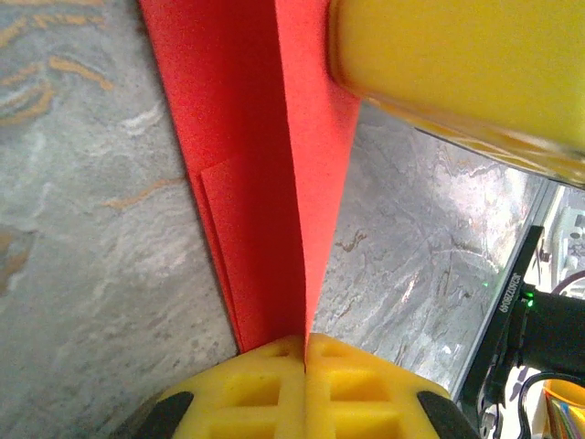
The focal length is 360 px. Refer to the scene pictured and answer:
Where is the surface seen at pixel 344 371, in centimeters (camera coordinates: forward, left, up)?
(7.1, -0.9, -3.0)

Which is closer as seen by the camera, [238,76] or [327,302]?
[238,76]

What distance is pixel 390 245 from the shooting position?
0.431 ft

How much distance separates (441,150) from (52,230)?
0.145 m

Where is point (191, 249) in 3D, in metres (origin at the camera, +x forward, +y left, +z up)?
(0.070, 0.021, -0.006)

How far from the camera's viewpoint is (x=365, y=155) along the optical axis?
0.111 metres

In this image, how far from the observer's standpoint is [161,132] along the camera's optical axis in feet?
0.206

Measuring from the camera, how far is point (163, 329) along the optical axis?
2.67 inches

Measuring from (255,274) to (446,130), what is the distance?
4.8 cm

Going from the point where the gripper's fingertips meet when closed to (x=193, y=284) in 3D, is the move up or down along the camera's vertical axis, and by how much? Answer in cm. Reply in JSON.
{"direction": "up", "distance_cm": 2.2}

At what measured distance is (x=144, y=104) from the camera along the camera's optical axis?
60 millimetres

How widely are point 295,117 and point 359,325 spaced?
8.2cm

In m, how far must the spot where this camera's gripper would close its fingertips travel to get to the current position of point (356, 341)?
0.036

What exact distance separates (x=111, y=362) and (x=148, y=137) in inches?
1.55

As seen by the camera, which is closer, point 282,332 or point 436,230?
point 282,332

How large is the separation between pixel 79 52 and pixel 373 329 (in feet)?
0.385

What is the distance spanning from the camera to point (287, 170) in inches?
2.86

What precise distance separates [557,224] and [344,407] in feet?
1.576

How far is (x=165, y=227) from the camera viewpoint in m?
0.066

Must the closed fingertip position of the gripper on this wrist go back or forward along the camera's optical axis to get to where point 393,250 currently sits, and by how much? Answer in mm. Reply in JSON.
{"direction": "forward", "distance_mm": 40}

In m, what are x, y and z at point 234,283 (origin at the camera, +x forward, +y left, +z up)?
(0.077, 0.013, -0.014)

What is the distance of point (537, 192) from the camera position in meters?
0.343

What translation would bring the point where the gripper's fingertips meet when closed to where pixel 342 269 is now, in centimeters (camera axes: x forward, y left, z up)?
(1.7, -1.3, 2.0)

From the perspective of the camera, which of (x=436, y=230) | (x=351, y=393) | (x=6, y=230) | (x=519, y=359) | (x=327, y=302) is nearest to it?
(x=6, y=230)

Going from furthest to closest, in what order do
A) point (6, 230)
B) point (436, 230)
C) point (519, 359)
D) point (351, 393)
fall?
point (519, 359), point (436, 230), point (351, 393), point (6, 230)

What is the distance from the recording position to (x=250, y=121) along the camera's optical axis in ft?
0.222
